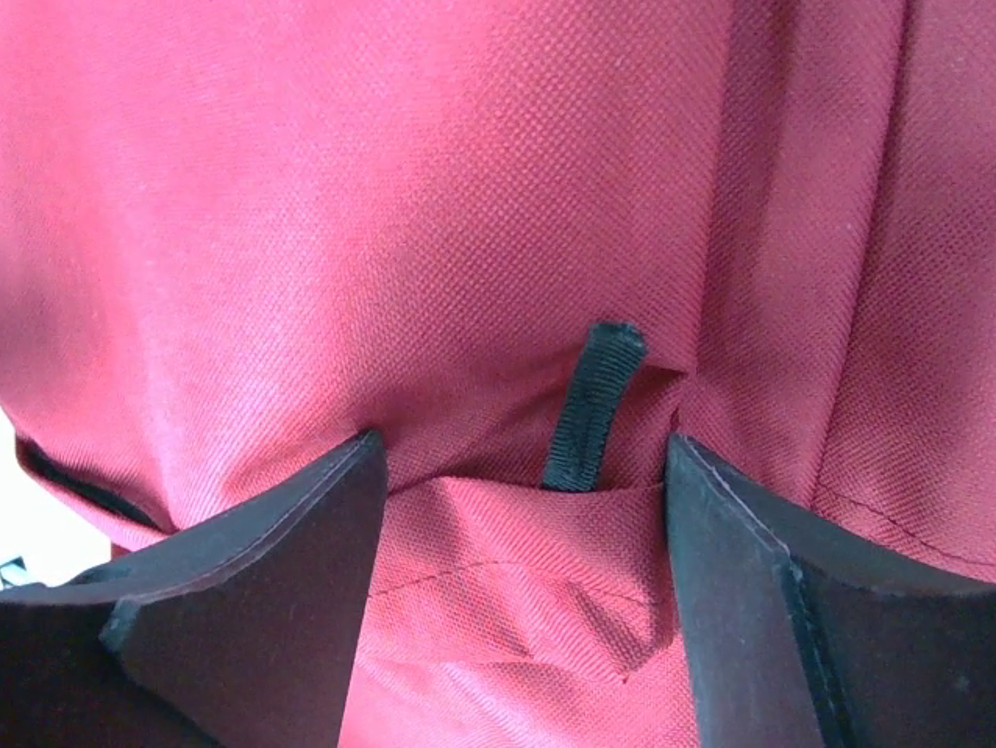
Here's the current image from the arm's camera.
[request] the thin black strap at pixel column 612, row 350 how wide
(Unit: cm) Answer in JSON.
[reply] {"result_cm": 1.0}
[request] Give the true size of the thin black strap at pixel column 612, row 350 along its longest axis. (Unit: cm) Answer in JSON.
[reply] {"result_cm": 3.9}
[request] The red fabric is how far from the camera, in cm? Answer in JSON.
[reply] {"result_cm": 13.2}
[request] please estimate depth for the thin black strap at pixel column 612, row 350
(Unit: cm) Answer in JSON.
[reply] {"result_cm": 13.2}
